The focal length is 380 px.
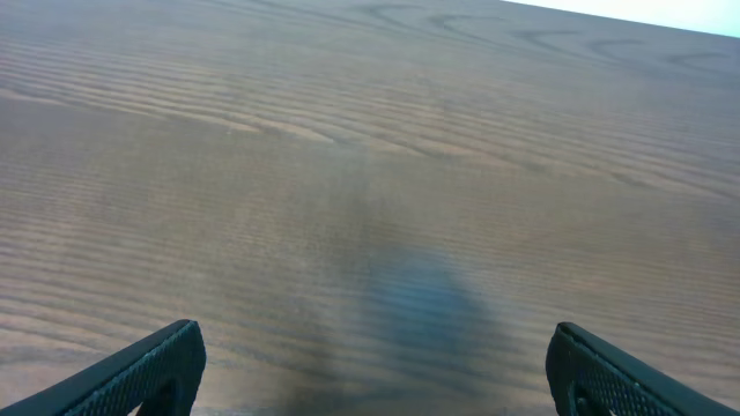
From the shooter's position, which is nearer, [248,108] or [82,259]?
[82,259]

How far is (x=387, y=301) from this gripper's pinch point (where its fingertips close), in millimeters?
133

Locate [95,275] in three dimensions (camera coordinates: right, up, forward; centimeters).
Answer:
(-16.0, -3.8, 21.4)

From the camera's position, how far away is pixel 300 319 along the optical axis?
213mm

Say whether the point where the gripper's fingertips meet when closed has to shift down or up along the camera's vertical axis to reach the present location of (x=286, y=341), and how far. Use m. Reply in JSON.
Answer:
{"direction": "down", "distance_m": 0.039}

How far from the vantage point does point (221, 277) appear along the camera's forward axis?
8.77 inches

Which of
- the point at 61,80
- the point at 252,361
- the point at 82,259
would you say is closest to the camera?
the point at 252,361

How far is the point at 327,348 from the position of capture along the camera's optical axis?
205mm

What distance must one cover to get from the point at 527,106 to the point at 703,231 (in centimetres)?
17.8

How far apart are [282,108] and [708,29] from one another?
2.127 feet

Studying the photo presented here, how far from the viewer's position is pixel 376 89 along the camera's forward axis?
1.176ft

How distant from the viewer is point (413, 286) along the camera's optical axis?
23.4cm

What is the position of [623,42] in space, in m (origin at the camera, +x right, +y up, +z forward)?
(0.331, 0.221, 0.491)

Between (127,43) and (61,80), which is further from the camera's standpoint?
(127,43)

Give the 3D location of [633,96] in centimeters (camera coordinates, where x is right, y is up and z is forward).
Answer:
(28.5, 12.4, 40.7)

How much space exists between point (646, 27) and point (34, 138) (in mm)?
719

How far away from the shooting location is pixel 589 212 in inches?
11.44

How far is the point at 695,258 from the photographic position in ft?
0.899

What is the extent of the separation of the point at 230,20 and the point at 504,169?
1.091ft

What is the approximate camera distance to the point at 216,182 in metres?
0.267

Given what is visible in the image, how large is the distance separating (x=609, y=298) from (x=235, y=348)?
234 mm

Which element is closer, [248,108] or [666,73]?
[248,108]

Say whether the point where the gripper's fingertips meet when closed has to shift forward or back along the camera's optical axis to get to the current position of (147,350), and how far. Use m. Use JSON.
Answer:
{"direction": "back", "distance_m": 0.021}

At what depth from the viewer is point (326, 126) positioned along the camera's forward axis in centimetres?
31.7

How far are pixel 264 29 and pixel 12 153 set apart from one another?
25.0cm

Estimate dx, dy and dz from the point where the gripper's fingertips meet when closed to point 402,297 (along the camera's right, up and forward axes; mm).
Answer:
(19, -20, 133)

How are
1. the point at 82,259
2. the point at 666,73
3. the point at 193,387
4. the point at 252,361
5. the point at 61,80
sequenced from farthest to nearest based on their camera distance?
the point at 666,73 > the point at 61,80 > the point at 82,259 > the point at 252,361 > the point at 193,387
